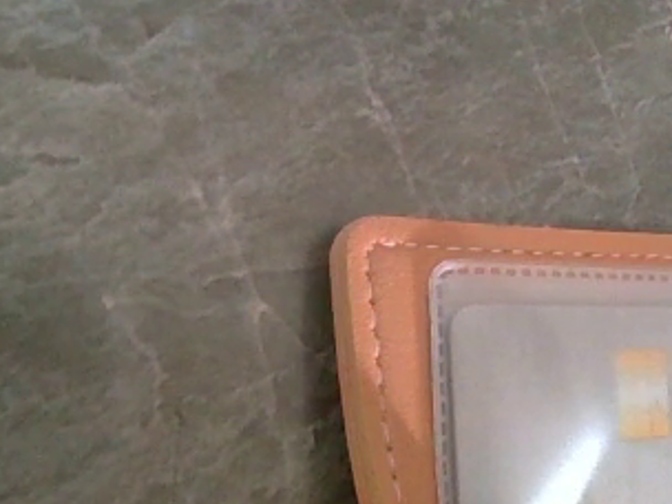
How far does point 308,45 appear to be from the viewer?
98 mm

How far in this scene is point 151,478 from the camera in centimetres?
8.7

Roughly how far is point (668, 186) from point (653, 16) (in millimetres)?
24

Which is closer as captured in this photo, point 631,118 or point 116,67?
point 116,67

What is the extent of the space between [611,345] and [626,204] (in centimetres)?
2.1

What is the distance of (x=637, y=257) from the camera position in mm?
108

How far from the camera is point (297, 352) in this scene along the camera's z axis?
94mm

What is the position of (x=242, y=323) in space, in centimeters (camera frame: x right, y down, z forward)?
(-0.9, 0.7, 9.2)

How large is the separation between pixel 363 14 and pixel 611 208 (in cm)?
4.1

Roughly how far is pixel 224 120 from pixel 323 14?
0.017m

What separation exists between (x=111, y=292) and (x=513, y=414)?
0.148ft

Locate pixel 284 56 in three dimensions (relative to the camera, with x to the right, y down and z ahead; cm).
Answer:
(-0.5, -2.1, 9.7)

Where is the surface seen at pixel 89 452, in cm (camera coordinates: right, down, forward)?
(-2.3, 1.9, 8.5)

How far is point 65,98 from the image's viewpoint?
0.289 feet

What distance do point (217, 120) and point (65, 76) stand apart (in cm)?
1.5

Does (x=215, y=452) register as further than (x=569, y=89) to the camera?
No

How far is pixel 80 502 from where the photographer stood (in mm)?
85

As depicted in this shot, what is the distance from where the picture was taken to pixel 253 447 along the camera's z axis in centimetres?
9.1

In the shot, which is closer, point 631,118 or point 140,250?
point 140,250

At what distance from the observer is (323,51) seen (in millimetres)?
99

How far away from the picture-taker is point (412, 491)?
3.56 inches
